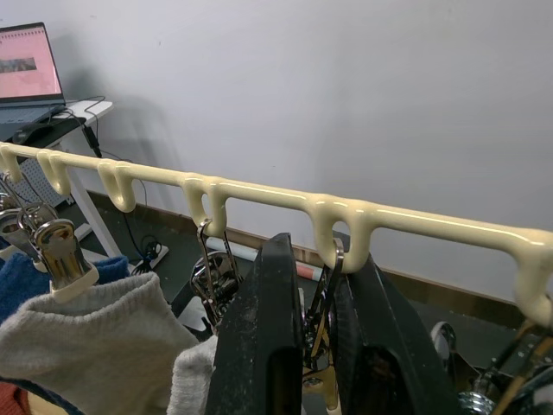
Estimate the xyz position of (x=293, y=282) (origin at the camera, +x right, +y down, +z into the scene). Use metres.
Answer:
(0.003, 0.016, 0.072)

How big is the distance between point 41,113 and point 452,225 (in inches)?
48.57

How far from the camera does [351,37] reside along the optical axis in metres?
0.734

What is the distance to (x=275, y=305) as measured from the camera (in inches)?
2.61

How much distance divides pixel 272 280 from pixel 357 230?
0.070 ft

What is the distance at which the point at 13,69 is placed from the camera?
1.052 meters

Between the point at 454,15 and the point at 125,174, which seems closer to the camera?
the point at 125,174

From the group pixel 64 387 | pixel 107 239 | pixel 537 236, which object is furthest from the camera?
pixel 107 239

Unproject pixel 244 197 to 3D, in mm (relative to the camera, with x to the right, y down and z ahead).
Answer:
(-9, -2, 91)

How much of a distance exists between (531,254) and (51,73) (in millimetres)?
1285

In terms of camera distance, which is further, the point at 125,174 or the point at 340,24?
the point at 340,24

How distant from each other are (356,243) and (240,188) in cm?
3.4

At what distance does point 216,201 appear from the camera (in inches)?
3.69

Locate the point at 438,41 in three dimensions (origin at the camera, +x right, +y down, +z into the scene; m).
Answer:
(0.323, -0.333, 0.675)

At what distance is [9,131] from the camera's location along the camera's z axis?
0.936m

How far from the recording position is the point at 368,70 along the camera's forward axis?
759mm

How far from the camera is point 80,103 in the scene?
1.068m

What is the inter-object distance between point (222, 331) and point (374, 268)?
3.6 cm

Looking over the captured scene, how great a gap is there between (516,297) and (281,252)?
5.1cm

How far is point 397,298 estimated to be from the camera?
6.9 cm

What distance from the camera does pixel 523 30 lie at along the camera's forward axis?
2.007 feet

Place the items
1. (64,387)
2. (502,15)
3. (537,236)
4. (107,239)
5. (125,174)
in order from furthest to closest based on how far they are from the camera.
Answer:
(107,239), (502,15), (64,387), (125,174), (537,236)
